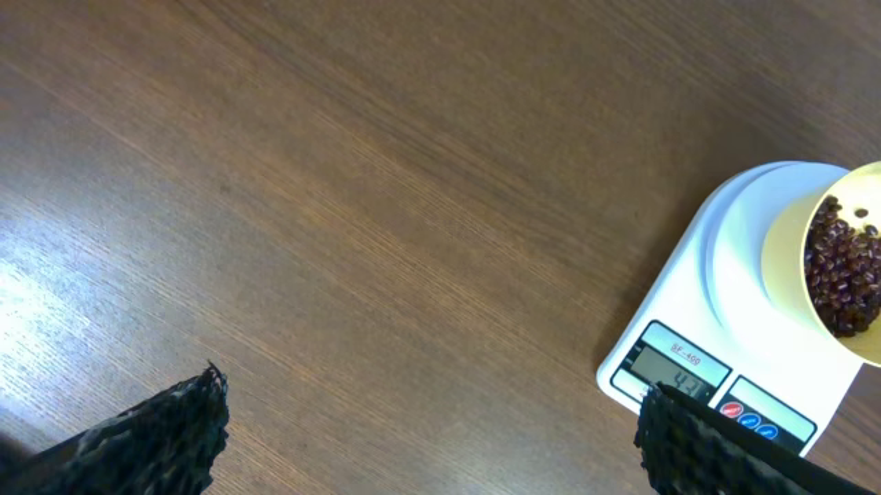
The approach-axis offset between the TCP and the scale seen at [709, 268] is 19.4 centimeters.
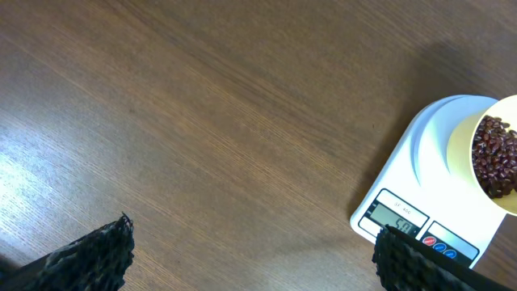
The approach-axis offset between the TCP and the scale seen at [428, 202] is 17.6 centimeters.
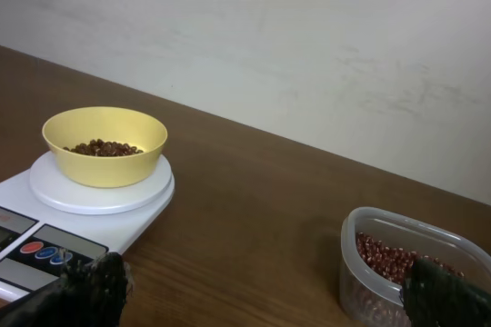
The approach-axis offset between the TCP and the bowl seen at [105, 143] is 26.1 centimeters.
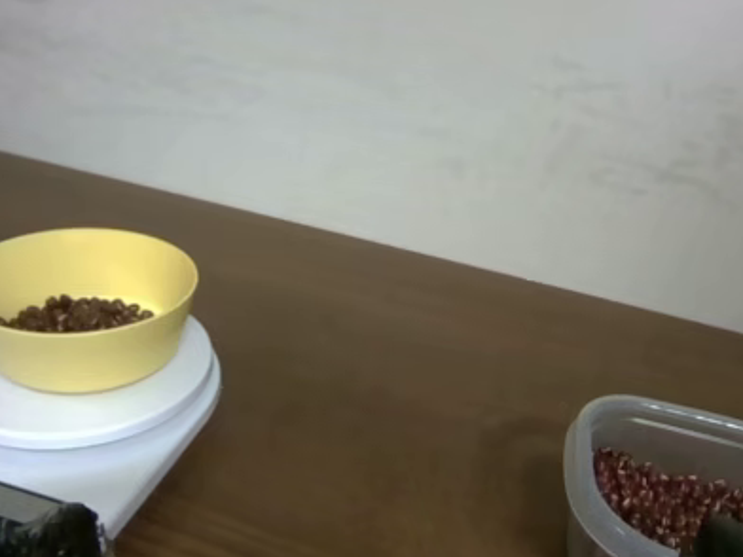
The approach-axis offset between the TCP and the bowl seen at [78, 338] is 18.3 centimeters.
